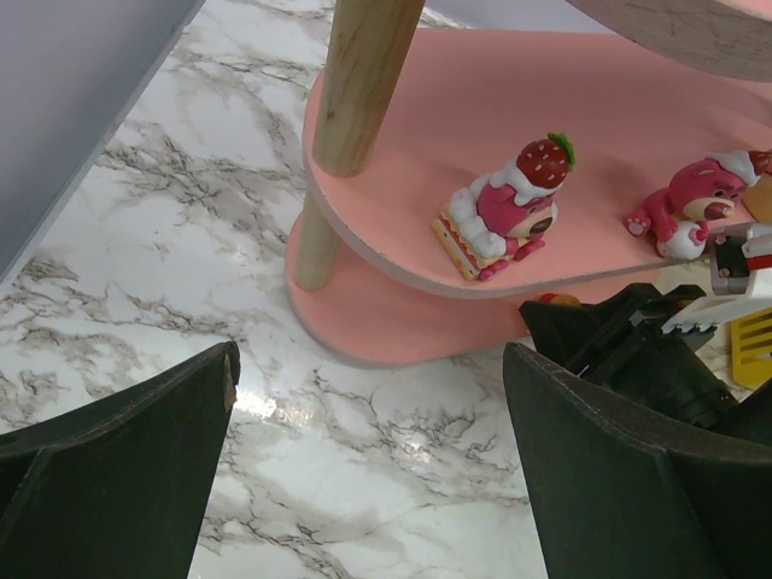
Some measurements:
How far forward until the jaws are level with the pale wooden post at (374, 30) in centimetres? Just the number.
Answer:
9.5
